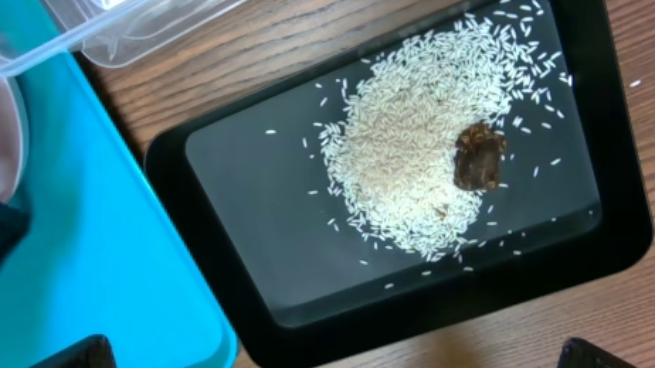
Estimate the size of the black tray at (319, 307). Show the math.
Real span ≈ 28.3 cm
Edges: (207, 280), (623, 100)
Apparent span = √((623 - 207)² + (280 - 100)²) = 453 px
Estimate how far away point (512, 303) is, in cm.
30.6
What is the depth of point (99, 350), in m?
0.090
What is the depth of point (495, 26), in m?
0.275
